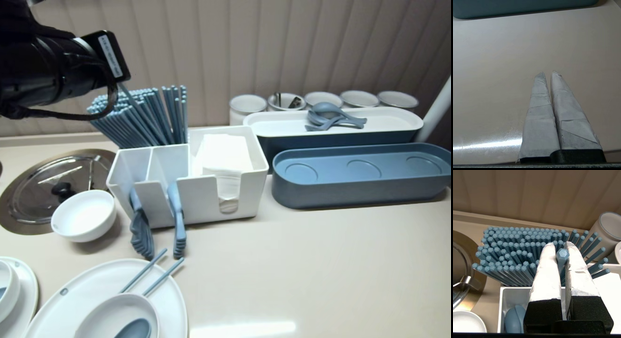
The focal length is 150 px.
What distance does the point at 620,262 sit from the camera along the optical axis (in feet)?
1.173

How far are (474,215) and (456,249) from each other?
0.397 ft

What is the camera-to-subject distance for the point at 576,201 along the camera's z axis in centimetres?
44.7

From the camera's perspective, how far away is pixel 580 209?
0.475m

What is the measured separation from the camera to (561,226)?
0.542 metres

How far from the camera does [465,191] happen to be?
1.396 feet

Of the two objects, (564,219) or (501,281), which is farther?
(564,219)

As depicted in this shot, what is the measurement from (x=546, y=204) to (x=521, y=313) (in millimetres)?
316

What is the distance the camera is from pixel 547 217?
0.507 meters

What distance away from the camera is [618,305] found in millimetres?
291

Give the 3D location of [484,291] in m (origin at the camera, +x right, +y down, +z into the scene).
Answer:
(-0.132, 0.095, 0.394)

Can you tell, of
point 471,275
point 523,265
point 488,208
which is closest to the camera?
point 523,265

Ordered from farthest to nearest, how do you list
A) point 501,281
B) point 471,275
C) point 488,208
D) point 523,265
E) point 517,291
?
1. point 488,208
2. point 471,275
3. point 517,291
4. point 501,281
5. point 523,265

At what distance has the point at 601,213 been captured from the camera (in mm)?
484

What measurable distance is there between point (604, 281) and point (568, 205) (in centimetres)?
25.8

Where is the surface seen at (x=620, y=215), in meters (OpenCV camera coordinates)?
(0.277, -0.129, 0.486)

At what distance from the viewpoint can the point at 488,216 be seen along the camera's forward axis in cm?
49.4

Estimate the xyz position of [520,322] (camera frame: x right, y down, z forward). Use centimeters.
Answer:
(-3.1, 13.0, 29.1)

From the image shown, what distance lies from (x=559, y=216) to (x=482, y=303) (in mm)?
344

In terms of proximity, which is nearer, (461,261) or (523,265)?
(523,265)

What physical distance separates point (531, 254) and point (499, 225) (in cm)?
33.9

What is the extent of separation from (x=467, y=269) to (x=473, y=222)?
166mm

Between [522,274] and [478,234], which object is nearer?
[522,274]
